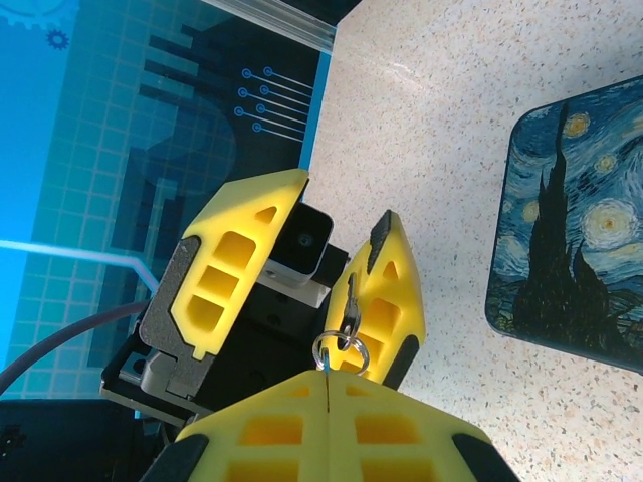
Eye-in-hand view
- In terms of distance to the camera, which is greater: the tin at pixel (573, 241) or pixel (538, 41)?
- It's pixel (538, 41).
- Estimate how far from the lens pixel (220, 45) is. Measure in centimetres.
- 71.2 centimetres.
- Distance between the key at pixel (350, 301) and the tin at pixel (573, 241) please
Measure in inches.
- Roughly 5.1 inches in a straight line.
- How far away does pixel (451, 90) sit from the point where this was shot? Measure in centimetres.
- The depth is 40.2 centimetres.
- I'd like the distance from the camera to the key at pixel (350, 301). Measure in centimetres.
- About 12.6 centimetres from the camera.
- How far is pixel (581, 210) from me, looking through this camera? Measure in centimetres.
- 18.7 centimetres or so.
